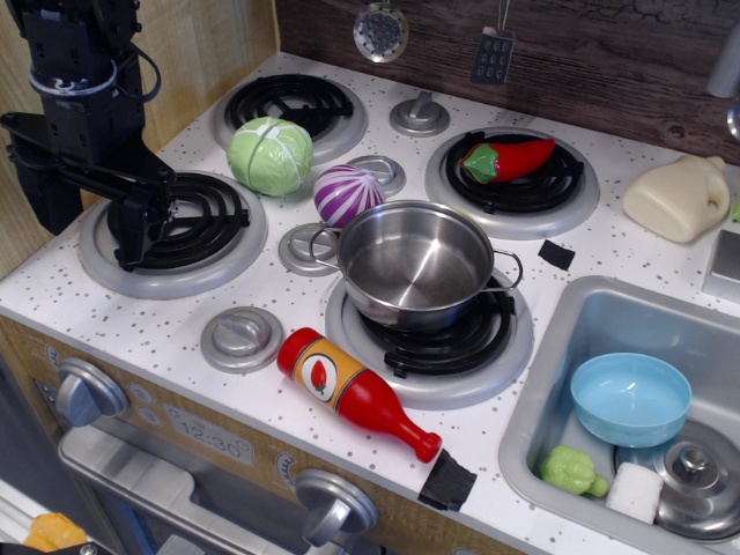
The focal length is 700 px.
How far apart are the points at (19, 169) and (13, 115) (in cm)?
2.9
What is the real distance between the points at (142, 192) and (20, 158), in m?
0.072
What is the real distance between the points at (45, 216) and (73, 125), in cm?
7.8
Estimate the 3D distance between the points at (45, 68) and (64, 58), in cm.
1.2
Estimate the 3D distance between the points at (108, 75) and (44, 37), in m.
0.031
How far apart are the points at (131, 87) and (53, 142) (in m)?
0.048
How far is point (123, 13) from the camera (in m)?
0.329
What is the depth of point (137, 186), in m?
0.368
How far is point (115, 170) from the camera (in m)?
0.359
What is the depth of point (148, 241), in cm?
40.6
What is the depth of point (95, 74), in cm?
33.0
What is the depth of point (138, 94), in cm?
37.1
